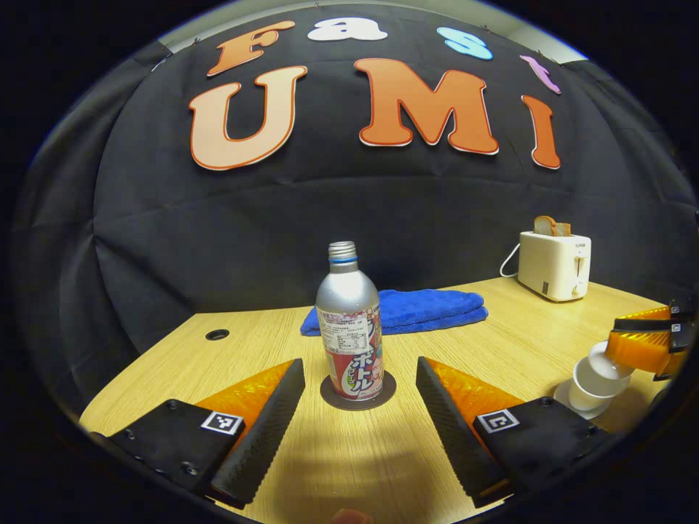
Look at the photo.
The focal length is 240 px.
I need the actual distance from the dark round coaster at (327,388) to the folded blue cloth at (430,308), not the on-screen one. Answer in inches. Digits only.

9.6

What's the distance between the white toaster at (554,266) and the bottle at (349,327), in inches? Digits only.

18.7

What's the camera's distance to the dark round coaster at (327,388), in inches? Digits only.

9.9

